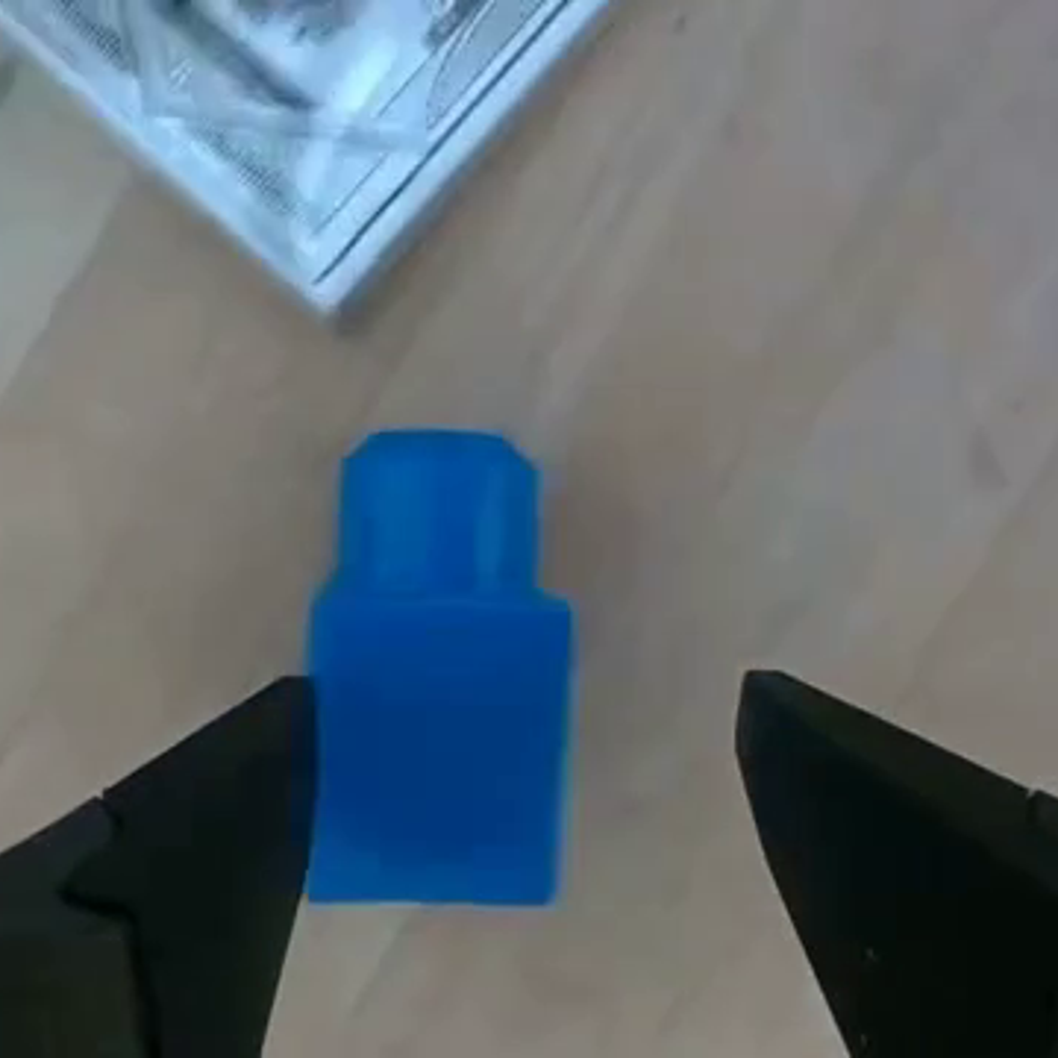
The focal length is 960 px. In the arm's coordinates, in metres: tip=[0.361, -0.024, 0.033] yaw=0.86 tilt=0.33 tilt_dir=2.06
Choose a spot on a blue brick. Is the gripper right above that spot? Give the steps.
Blue brick: at (439, 692)
Where the gripper would land: (515, 697)
Gap right in the picture ~ -0.008 m
Gap up in the picture ~ 0.001 m
Picture right, in the arm's axes = (cos(yaw), sin(yaw)) = (cos(0.86), sin(0.86)) = (0.652, 0.758)
Picture up, in the arm's axes = (-sin(yaw), cos(yaw)) = (-0.758, 0.652)
Move = gap right * picture right + gap up * picture up = -0.008 * (0.652, 0.758) + 0.001 * (-0.758, 0.652) = (-0.006, -0.005) m
Target = tip + move = (0.361, -0.024) + (-0.006, -0.005) = (0.355, -0.029) m
Length of the move = sqrt((-0.006)**2 + (-0.005)**2) = 0.008 m
Lined up (within 0.02 m)? 0.008 < 0.02, so yes
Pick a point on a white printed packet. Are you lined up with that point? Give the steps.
White printed packet: at (310, 119)
Where the gripper would land: (515, 697)
Gap right in the picture ~ -0.023 m
Gap up in the picture ~ 0.071 m
Picture right, in the arm's axes = (cos(yaw), sin(yaw)) = (cos(0.86), sin(0.86)) = (0.652, 0.758)
Picture up, in the arm's axes = (-sin(yaw), cos(yaw)) = (-0.758, 0.652)
Move = gap right * picture right + gap up * picture up = -0.023 * (0.652, 0.758) + 0.071 * (-0.758, 0.652) = (-0.069, 0.029) m
Target = tip + move = (0.361, -0.024) + (-0.069, 0.029) = (0.292, 0.005) m
Length of the move = sqrt((-0.069)**2 + 0.029**2) = 0.075 m
Lined up (within 0.02 m)? 0.075 >= 0.02, so no
